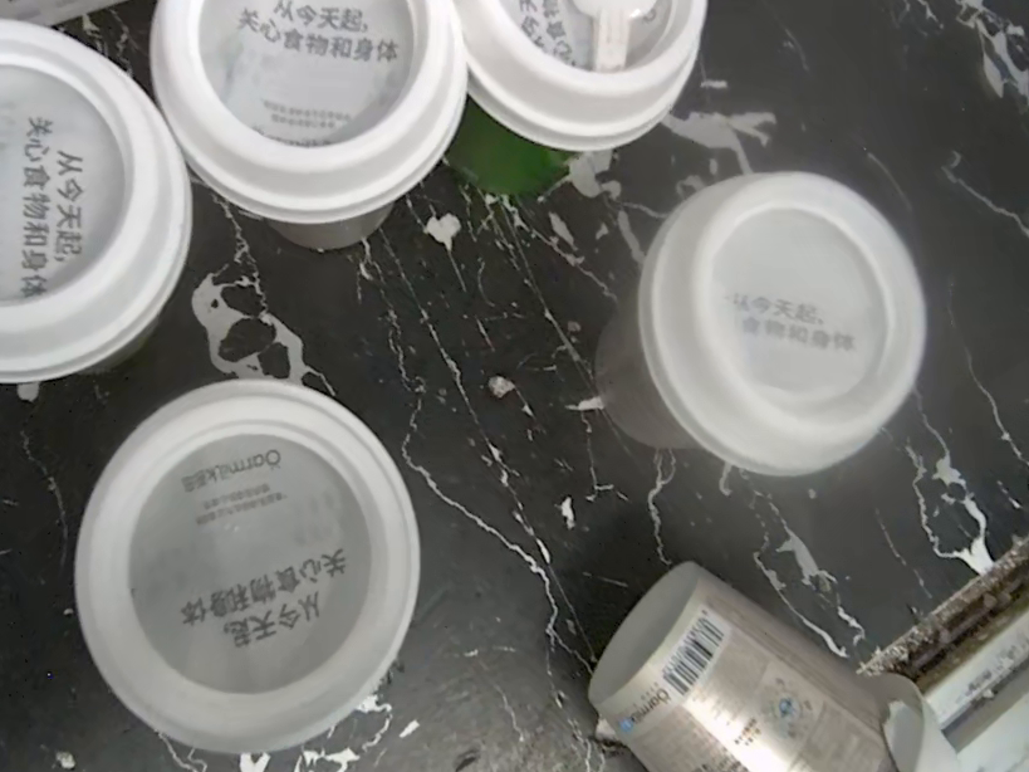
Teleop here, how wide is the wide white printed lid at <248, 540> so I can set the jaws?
Close to 7.0 cm.

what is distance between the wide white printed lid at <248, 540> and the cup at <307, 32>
That's roughly 11.1 cm.

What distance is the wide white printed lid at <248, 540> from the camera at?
Roughly 17.7 cm from the viewpoint.

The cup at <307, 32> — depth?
The camera is 19.9 cm from the cup at <307, 32>.

